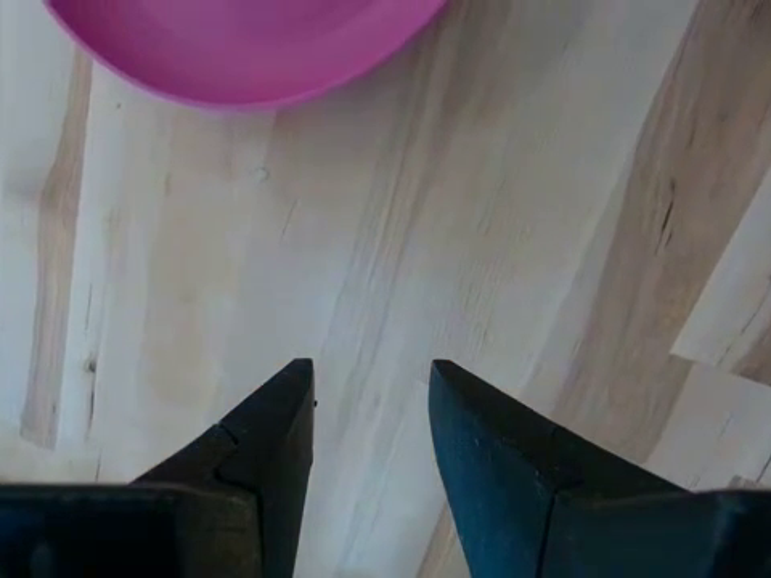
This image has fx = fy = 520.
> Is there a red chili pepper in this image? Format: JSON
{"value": false}
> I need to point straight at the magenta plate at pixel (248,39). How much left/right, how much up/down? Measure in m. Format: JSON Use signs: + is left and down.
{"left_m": 0.043, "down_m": -0.080}
